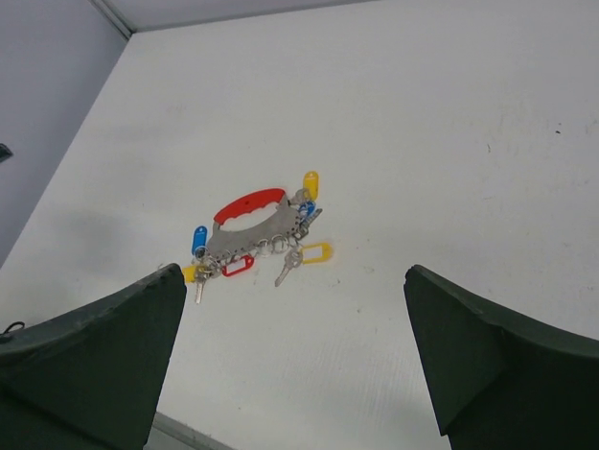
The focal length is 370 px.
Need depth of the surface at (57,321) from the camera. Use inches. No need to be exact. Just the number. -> 3
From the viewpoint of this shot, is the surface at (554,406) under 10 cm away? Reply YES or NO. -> YES
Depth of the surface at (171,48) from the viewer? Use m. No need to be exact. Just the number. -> 0.80
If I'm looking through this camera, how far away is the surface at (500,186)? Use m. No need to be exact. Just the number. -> 0.42
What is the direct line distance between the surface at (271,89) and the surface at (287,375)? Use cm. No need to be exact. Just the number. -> 45
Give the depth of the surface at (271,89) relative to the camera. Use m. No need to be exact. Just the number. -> 0.63
